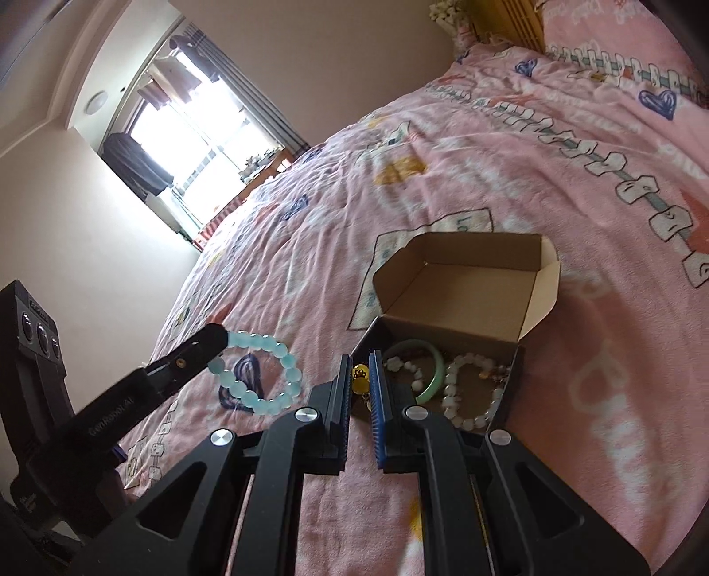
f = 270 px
Prompt: Quick one: depth of the box?
Response: 27.2 centimetres.

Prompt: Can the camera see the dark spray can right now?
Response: No.

